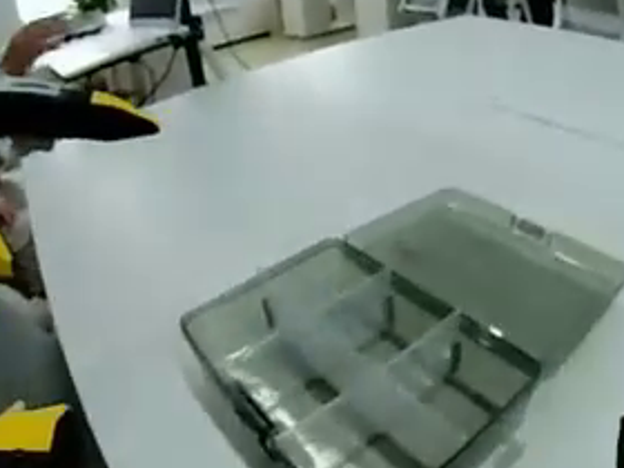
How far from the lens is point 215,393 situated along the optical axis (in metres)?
0.27

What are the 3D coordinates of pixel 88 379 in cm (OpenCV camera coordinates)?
(-15.3, 10.0, 28.4)

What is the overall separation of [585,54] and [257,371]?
35.40 inches

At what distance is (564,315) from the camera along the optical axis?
23.4cm

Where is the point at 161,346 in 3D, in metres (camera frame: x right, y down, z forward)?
(-0.103, 0.077, 0.305)

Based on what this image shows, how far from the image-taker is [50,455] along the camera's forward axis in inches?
3.00

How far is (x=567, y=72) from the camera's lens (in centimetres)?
68.5

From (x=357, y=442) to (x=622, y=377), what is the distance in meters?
0.16

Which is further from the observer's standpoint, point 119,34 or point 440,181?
point 119,34

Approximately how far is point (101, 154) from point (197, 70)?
0.48m

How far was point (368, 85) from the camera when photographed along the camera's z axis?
71.1 centimetres

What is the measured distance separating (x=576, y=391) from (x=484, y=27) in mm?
1049

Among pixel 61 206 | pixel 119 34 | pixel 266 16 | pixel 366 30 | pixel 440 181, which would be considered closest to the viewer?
pixel 440 181

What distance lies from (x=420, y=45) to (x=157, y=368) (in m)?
0.85

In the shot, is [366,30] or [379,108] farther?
[366,30]

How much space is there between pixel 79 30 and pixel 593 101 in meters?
3.06

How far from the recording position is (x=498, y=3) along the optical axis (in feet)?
11.09

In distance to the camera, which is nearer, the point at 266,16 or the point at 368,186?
the point at 368,186

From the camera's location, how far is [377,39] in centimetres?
101.1

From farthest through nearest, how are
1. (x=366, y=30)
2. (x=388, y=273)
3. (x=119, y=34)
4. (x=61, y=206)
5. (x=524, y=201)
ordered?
1. (x=366, y=30)
2. (x=119, y=34)
3. (x=61, y=206)
4. (x=524, y=201)
5. (x=388, y=273)

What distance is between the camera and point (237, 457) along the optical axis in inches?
8.98

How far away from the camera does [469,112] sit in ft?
1.87

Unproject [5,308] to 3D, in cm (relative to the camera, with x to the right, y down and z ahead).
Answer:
(-22.4, 5.7, 28.8)
